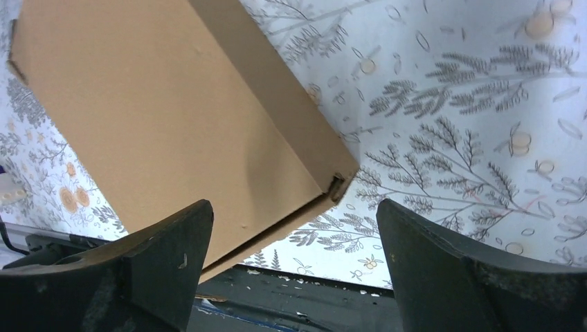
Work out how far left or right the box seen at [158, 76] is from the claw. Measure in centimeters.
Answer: Left by 8.9 cm.
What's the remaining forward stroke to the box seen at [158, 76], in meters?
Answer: Approximately 0.089 m.
